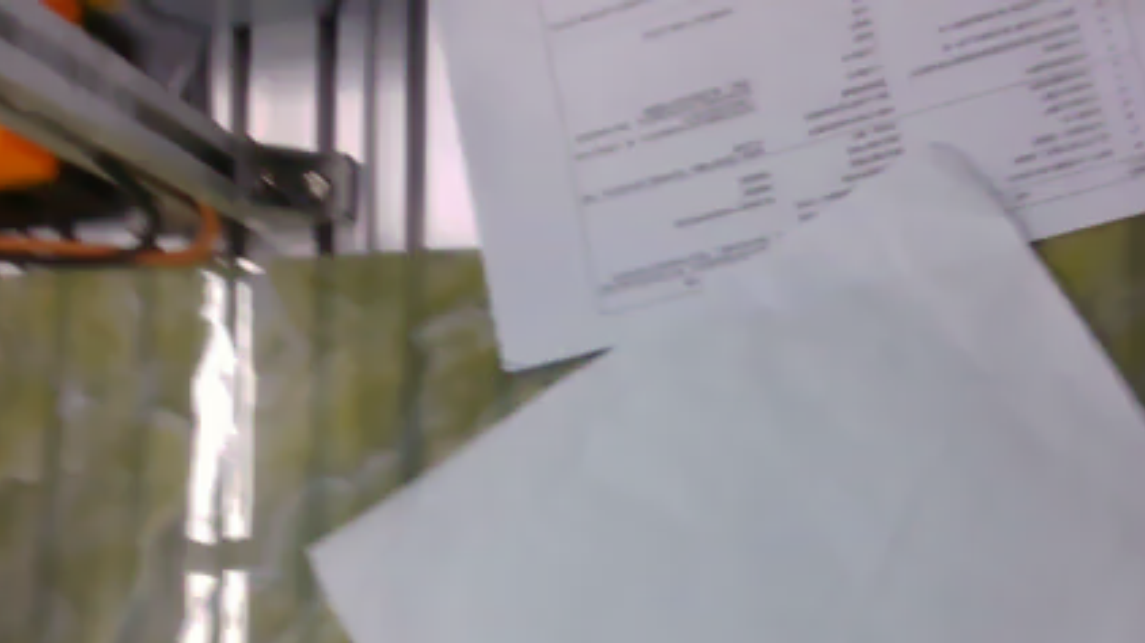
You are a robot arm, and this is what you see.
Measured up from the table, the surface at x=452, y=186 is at 0.0 cm.
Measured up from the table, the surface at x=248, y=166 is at 2.7 cm.
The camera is 46.7 cm above the table.
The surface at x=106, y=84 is 12.3 cm above the table.
